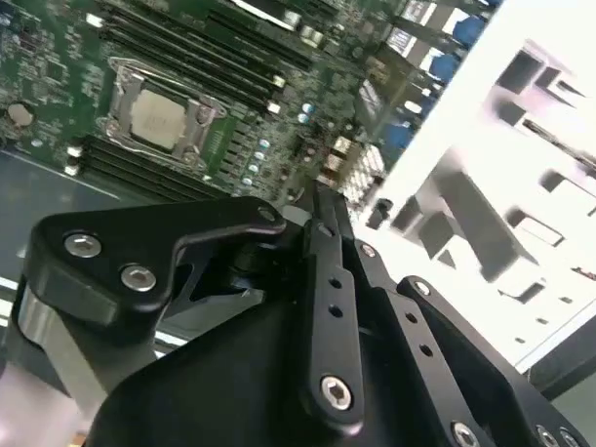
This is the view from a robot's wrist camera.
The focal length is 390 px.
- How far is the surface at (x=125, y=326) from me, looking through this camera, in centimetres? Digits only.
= 7
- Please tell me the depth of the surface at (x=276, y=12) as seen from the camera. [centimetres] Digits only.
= 23
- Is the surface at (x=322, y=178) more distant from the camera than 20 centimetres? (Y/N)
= Y
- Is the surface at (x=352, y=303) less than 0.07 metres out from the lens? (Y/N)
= N
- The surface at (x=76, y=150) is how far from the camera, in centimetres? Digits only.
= 34
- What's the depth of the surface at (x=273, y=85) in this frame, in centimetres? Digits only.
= 31
